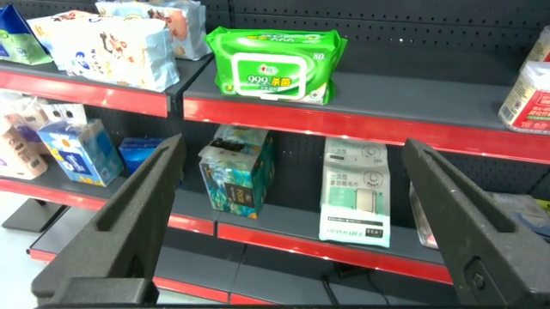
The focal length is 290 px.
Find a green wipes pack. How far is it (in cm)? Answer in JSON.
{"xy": [274, 63], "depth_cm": 41.6}
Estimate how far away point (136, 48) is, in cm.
44.3
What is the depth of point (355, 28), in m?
0.62
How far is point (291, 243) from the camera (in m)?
0.70
